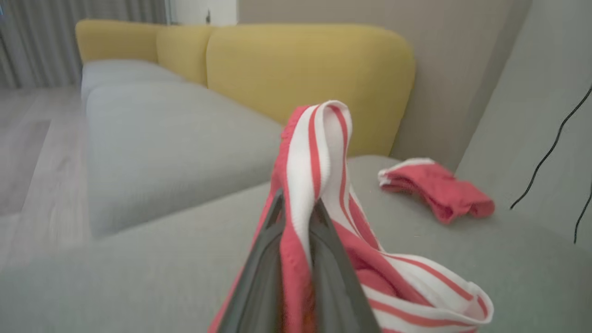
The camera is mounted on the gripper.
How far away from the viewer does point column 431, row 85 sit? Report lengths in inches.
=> 29.2 in.
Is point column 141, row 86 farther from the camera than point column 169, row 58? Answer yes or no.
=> No.
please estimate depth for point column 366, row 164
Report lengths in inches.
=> 21.0 in.
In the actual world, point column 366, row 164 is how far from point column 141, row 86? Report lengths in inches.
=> 42.1 in.
